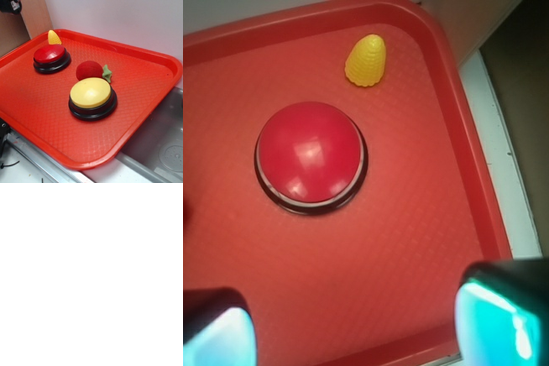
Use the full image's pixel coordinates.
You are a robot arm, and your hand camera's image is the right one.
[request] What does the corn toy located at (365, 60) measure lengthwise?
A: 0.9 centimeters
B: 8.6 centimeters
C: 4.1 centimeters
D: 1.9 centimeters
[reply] C
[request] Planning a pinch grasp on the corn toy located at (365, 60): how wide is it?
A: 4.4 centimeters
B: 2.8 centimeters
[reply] B
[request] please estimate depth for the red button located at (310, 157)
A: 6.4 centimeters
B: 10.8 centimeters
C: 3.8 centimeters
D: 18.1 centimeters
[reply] D
